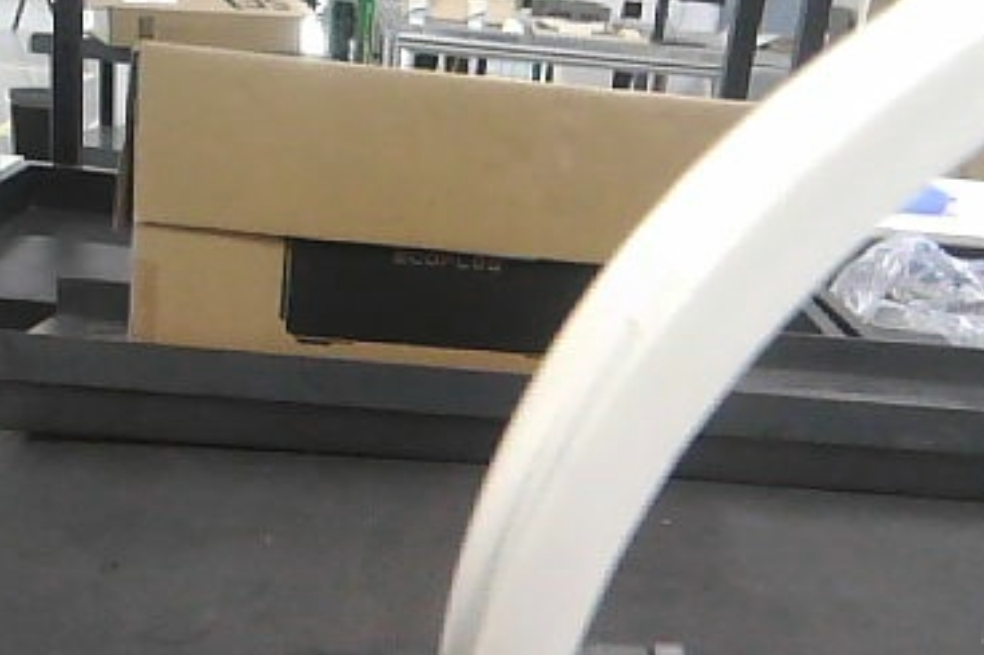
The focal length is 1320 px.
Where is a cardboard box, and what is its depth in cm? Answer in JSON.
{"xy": [324, 207], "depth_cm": 94.7}
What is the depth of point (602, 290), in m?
0.09
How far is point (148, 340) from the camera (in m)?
0.94
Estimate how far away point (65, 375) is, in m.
0.94
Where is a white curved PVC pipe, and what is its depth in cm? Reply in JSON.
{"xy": [937, 73], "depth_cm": 8.2}
